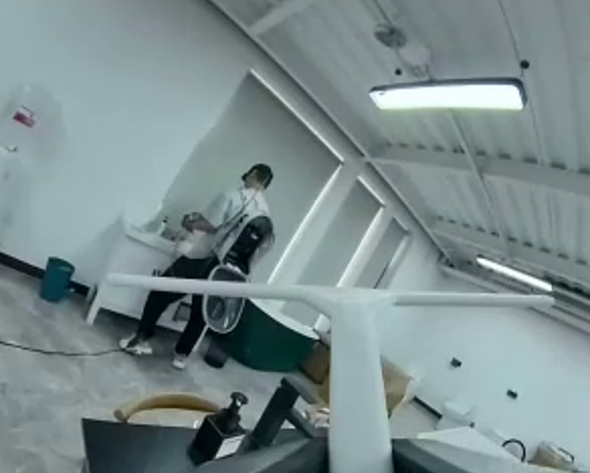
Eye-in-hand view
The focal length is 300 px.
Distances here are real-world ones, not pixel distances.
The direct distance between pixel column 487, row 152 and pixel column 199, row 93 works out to two hundred fifty-five centimetres.
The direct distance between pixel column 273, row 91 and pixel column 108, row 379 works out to two hundred seventy-eight centimetres.
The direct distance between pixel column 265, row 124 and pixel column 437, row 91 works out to one hundred seventy-seven centimetres.
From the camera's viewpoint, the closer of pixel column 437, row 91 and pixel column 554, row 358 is pixel column 437, row 91.
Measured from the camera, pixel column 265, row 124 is three hundred five centimetres away.
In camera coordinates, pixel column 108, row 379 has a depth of one hundred sixty centimetres.
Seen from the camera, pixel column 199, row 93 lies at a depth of two hundred sixty-one centimetres.
